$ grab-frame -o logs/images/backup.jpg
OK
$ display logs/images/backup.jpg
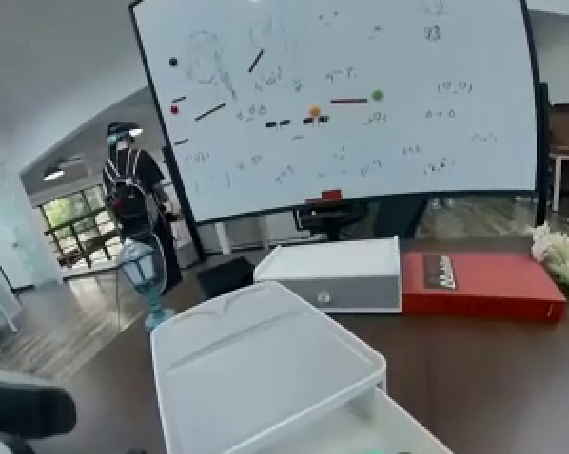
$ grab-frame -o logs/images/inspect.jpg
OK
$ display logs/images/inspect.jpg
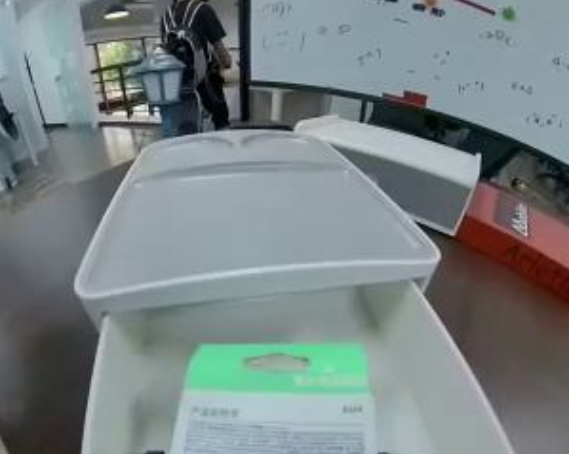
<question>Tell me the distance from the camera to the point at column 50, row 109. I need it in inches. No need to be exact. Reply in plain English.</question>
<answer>Around 170 inches.</answer>
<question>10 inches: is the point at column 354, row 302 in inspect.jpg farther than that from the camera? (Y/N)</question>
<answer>N</answer>
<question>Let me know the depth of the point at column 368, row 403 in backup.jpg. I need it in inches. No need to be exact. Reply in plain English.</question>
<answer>9 inches from the camera.</answer>
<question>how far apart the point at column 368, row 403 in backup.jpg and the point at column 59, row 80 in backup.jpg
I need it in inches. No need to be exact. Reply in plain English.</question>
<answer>~189 inches</answer>
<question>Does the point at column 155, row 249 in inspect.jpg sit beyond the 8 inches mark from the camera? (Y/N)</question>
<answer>N</answer>
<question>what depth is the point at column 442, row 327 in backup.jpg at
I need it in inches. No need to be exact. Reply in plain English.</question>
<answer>Roughly 15 inches.</answer>
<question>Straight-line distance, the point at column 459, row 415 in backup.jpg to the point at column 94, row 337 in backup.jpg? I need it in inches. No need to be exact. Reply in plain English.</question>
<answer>113 inches</answer>
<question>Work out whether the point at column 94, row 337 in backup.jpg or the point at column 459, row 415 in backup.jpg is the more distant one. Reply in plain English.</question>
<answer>Probably the point at column 94, row 337 in backup.jpg.</answer>
